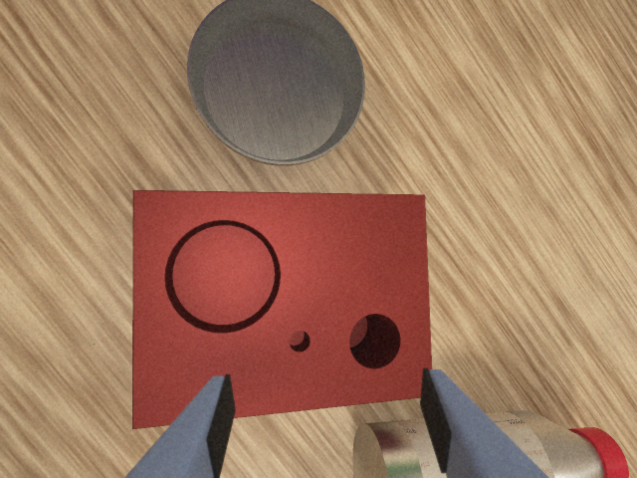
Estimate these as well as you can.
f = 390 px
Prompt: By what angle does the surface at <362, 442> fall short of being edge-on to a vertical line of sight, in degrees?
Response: 0

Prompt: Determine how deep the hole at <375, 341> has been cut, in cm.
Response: 4.2

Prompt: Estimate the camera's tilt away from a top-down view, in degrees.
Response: 13

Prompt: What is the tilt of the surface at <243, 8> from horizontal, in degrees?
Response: 74

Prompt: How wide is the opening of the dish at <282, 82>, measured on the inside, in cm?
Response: 8.4

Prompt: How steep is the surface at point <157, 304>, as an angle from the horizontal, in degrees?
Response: 0

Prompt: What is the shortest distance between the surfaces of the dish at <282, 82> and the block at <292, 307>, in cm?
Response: 1.8

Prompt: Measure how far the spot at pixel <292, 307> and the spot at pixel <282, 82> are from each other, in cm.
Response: 12.0

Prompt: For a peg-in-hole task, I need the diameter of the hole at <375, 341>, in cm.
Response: 2.3

